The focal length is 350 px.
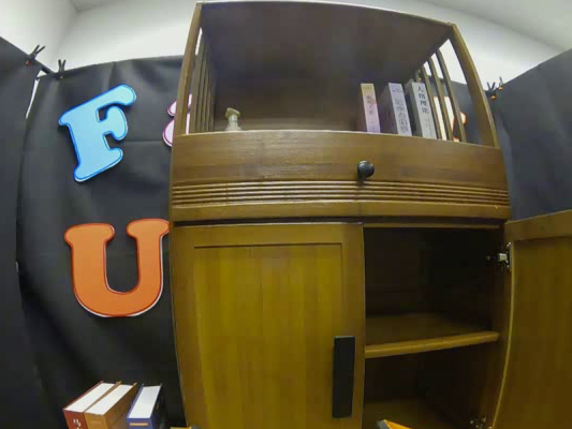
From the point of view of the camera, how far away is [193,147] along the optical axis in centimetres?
47.4

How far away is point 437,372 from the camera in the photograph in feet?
2.21

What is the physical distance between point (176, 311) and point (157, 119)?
0.74 meters

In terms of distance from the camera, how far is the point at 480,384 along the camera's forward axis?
499mm

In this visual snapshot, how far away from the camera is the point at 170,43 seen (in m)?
1.04

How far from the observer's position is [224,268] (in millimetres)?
445

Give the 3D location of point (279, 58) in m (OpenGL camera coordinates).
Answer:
(-0.017, 0.434, -0.756)

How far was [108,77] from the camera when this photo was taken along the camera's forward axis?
3.075ft

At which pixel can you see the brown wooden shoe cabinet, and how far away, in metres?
(341, 178), 0.482 metres

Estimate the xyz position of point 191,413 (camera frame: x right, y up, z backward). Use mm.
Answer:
(-143, -320, -405)

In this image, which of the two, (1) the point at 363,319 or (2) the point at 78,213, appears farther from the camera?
(2) the point at 78,213

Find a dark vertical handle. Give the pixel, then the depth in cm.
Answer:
(343,374), 42.2 cm

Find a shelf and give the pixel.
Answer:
(430, 333)

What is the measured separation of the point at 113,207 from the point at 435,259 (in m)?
0.84

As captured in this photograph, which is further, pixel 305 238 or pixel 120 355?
pixel 120 355

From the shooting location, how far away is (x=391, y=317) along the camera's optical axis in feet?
2.21

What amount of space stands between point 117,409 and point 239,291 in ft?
1.02

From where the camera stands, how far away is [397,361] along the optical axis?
0.76 m

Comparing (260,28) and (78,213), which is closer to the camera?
(260,28)

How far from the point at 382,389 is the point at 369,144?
2.233 ft
